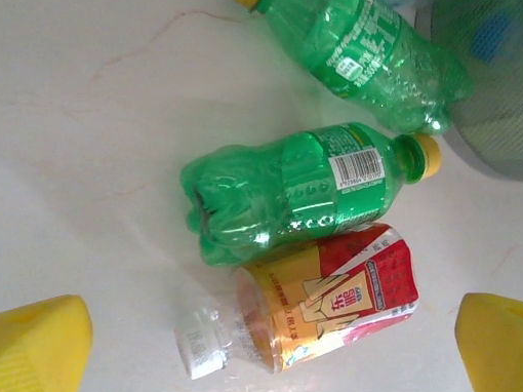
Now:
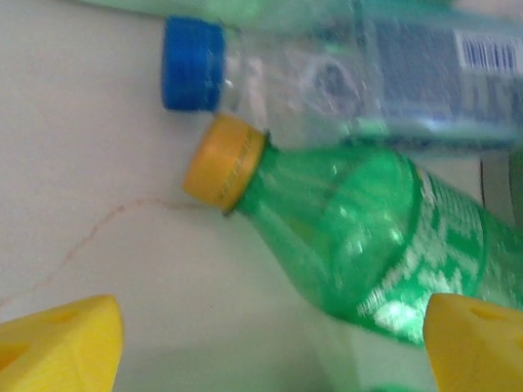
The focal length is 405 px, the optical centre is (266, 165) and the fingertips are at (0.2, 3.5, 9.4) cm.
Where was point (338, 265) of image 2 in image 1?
[316, 33]
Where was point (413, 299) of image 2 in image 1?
[357, 55]
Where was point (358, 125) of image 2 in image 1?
out of view
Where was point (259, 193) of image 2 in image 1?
out of view
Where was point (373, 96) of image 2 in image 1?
out of view
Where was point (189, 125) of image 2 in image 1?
out of view
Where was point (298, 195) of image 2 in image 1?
out of view
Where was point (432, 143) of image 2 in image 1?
out of view
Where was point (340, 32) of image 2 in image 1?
out of view
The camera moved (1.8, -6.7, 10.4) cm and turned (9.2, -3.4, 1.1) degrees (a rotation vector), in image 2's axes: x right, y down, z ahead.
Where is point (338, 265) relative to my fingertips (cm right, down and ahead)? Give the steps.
Match in image 1: (316, 33)
Lens distortion: small
Corrected for the turn = (316, 33) rotated by (-9.2, 3.4, -1.1) degrees = (336, 100)
Shift in y = 100 - 265 = -165 px
Pixels from centre = 100 - 165 = -65 px
Depth = (focal length × move down - pixels from centre × move ahead) / shift = (405 × (-6.7) - (-65) × 10.4) / (-165) = (-2713.5 - (-676)) / (-165) = -2037.5 / (-165) = 12.3 cm
Right of the camera = (x - centre x) × depth / focal length = (338 - 266) × 12.3 / 405 = 2.2 cm
Down from the camera = (y - centre y) × depth / focal length = (265 - 165) × 12.3 / 405 = 3.0 cm
Offset = (right, down, depth) - fingertips = (2.2, 3.0, 12.3) - (0.2, 3.5, 9.4) = (2.0, -0.5, 2.9) cm
Between the fingers? no
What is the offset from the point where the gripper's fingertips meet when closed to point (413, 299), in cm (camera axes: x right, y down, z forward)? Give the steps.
Match in image 1: (357, 55)
Lens distortion: small
Corrected for the turn = (357, 55) rotated by (-9.2, 3.4, -1.1) degrees = (378, 119)
Shift in y = 119 - 299 = -180 px
Pixels from centre = 119 - 165 = -46 px
Depth = (focal length × move down - pixels from centre × move ahead) / shift = (405 × (-6.7) - (-46) × 10.4) / (-180) = (-2713.5 - (-478.4)) / (-180) = -2235.1 / (-180) = 12.4 cm
Right of the camera = (x - centre x) × depth / focal length = (413 - 266) × 12.4 / 405 = 4.5 cm
Down from the camera = (y - centre y) × depth / focal length = (299 - 165) × 12.4 / 405 = 4.1 cm
Offset = (right, down, depth) - fingertips = (4.5, 4.1, 12.4) - (0.2, 3.5, 9.4) = (4.3, 0.6, 3.0) cm
Between the fingers? no
